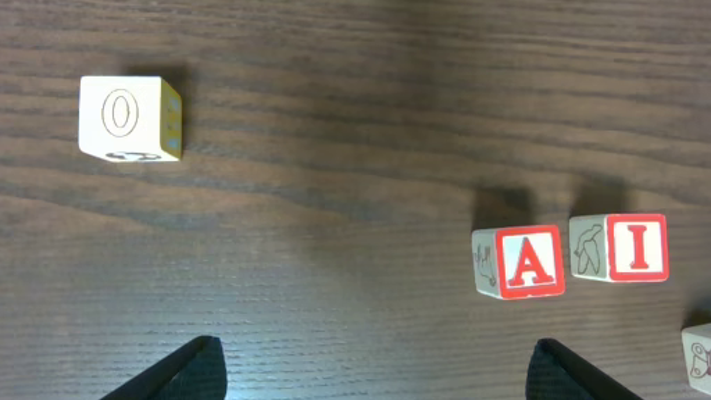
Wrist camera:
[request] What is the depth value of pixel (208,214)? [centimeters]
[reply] approx. 20.8 cm
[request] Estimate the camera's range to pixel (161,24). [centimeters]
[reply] approx. 21.5 cm
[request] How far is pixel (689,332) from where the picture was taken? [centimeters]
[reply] approx. 21.8 cm
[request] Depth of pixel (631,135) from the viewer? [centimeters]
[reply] approx. 23.0 cm
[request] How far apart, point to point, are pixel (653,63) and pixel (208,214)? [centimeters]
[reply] approx. 24.2 cm
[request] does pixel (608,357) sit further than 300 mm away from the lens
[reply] no
